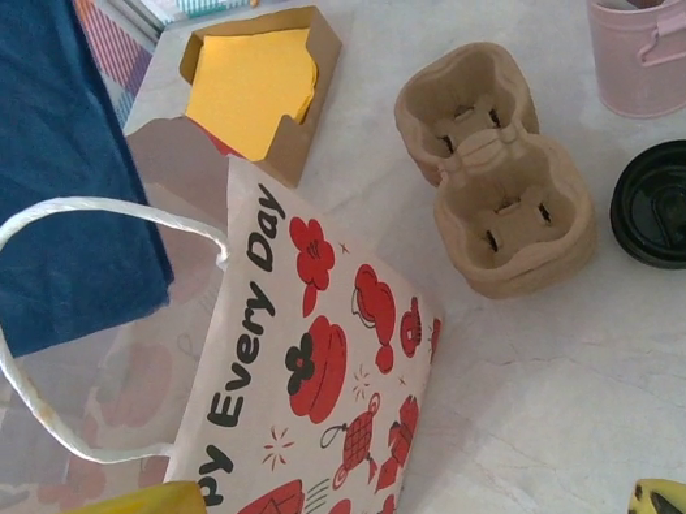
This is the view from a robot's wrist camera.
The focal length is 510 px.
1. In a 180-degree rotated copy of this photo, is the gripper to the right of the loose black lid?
yes
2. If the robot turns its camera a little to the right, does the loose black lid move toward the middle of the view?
yes
